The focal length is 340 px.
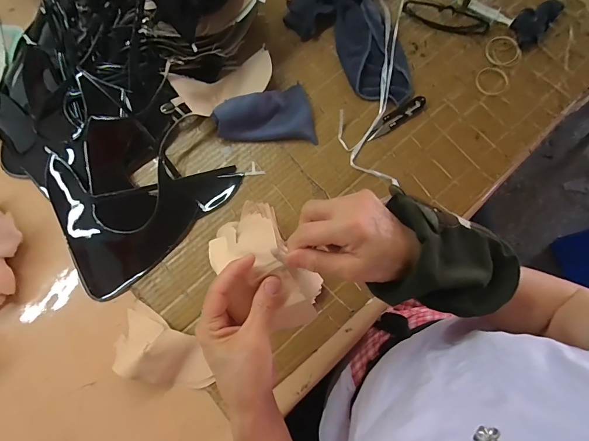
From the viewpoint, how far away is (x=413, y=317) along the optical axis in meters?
0.473

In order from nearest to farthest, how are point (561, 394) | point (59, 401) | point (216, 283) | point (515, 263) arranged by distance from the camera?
point (561, 394)
point (216, 283)
point (515, 263)
point (59, 401)

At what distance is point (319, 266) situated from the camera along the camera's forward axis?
29.6cm

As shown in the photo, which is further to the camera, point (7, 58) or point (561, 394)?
point (7, 58)

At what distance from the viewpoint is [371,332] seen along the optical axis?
492mm

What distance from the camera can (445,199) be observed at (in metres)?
0.486

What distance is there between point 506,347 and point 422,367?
8.1 centimetres

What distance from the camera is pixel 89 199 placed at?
1.545ft

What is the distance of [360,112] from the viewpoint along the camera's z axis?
1.683 ft

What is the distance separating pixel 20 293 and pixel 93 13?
1.314 feet

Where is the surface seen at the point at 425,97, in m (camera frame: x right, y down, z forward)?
(0.200, -0.188, 0.515)

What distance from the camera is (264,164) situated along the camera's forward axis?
0.499 meters

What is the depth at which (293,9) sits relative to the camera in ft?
1.738

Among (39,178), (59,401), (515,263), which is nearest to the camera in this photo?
(515,263)

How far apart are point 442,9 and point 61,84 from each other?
1.886 ft

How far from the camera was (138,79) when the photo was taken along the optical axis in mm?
463

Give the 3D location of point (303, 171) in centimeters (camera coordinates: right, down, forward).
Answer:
(1.3, -7.3, 49.7)

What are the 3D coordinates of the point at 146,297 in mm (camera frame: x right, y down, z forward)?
(-202, 106, 463)

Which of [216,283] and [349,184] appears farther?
[349,184]

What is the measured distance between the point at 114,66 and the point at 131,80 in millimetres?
48

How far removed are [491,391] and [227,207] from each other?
370 mm

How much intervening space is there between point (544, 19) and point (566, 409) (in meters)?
0.566

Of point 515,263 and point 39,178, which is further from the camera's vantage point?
point 39,178
